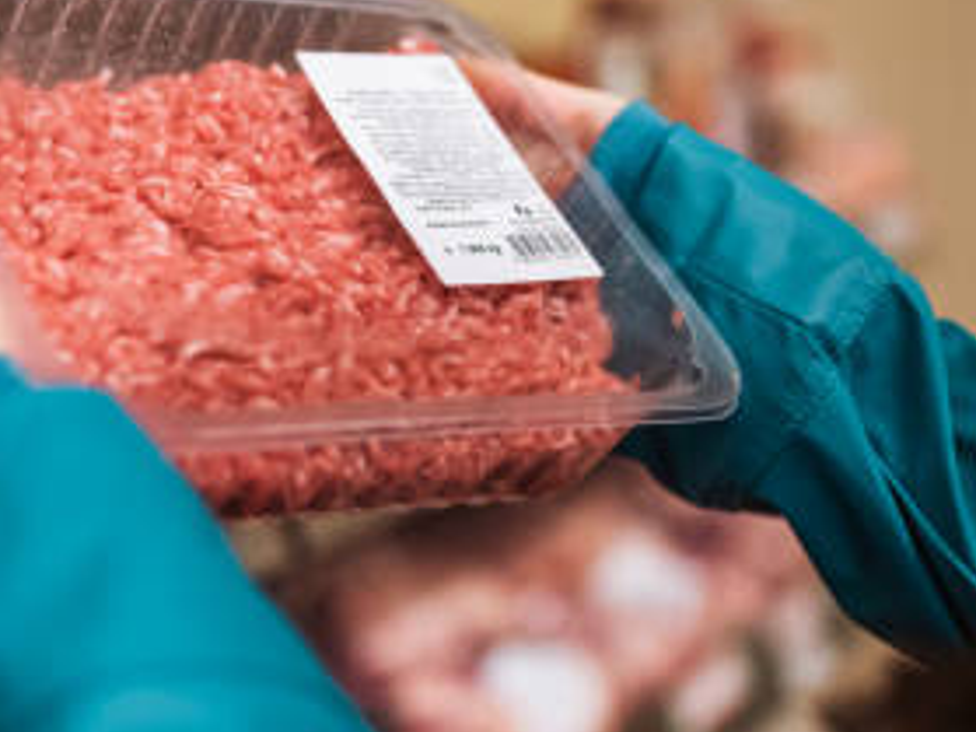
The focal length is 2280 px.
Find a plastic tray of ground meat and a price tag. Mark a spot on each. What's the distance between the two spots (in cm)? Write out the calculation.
Plastic tray of ground meat: pixel (264, 232), depth ≈ 54.9 cm
Price tag: pixel (446, 169), depth ≈ 57.4 cm
Gap across the image ≈ 4.9 cm
Depth gap = 57.4 - 54.9 = 2.5 cm
Total distance = sqrt(gap across the image^2 + depth gap^2) = sqrt(4.9^2 + 2.5^2) = 5.5 cm
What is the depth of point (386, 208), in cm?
56.4
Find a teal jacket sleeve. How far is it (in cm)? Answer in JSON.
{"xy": [858, 408], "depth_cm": 61.7}
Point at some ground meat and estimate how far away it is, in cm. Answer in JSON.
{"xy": [253, 281], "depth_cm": 53.6}
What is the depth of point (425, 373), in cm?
53.3
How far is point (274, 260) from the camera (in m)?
0.542
